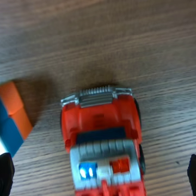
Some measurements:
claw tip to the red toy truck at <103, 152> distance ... 0.7 centimeters
